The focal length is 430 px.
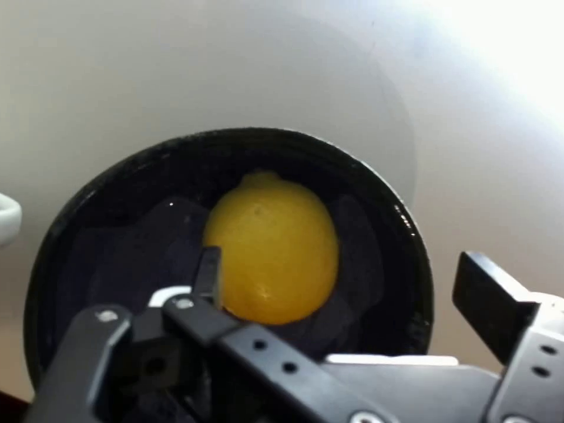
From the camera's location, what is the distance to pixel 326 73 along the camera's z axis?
26.8 cm

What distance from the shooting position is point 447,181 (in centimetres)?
29.4

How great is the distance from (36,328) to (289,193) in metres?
0.13

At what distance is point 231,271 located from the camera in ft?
0.67

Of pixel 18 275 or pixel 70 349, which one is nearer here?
pixel 70 349

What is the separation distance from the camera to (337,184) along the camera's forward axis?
21.2 centimetres

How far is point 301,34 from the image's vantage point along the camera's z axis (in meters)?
0.26

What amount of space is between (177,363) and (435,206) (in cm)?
22.8

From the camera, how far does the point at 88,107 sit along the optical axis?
0.780ft

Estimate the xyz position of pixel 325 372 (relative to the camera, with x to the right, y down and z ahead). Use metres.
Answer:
(0.008, 0.031, 0.083)

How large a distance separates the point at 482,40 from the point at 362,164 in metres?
0.16

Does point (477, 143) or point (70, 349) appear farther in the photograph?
point (477, 143)

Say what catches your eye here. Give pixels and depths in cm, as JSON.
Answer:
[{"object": "yellow lemon", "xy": [276, 241], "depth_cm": 20.5}, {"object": "dark blue bowl", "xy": [123, 182], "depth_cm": 19.7}]

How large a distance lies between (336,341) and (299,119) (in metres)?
0.14

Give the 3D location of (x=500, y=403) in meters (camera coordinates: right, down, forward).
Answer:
(0.037, 0.033, 0.075)

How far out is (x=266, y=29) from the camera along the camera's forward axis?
0.26m

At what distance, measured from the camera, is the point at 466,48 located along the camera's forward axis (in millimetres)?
280

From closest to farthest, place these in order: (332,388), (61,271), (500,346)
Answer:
(332,388) < (500,346) < (61,271)
